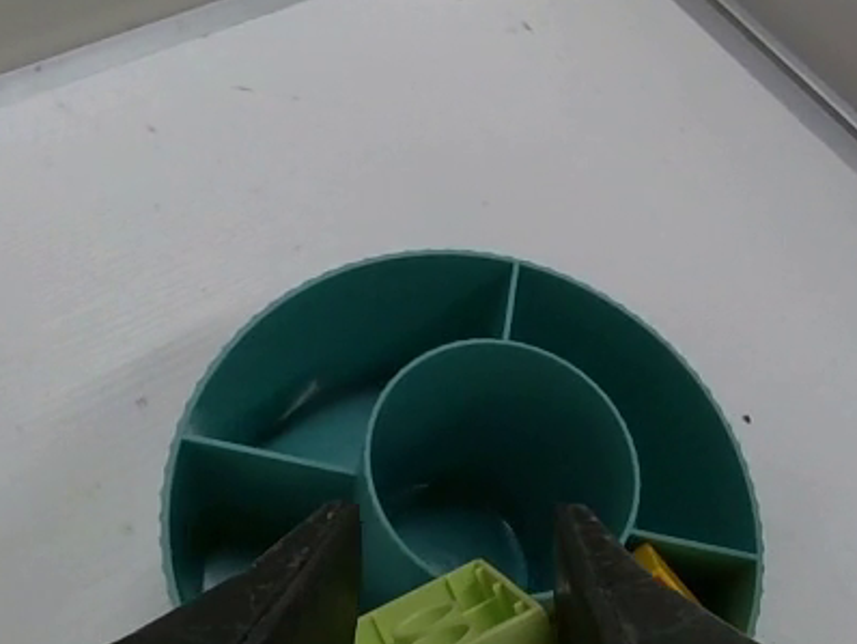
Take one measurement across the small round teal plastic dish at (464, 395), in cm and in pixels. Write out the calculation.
True size ≈ 14.4 cm
Edges: (181, 420), (738, 449)
Size in the image = √((738 − 181)² + (449 − 420)²) = 558 px
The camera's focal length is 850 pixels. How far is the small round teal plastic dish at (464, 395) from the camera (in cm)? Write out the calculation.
Depth = focal length × true size ÷ size in the image = 850 × 14.4 ÷ 558 = 21.9 cm
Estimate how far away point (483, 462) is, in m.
0.246
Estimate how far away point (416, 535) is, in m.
0.266
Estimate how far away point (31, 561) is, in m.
0.267
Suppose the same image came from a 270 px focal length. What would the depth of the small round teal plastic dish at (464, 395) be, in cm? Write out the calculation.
Depth = focal length × true size ÷ size in the image = 270 × 14.4 ÷ 558 = 7.0 cm
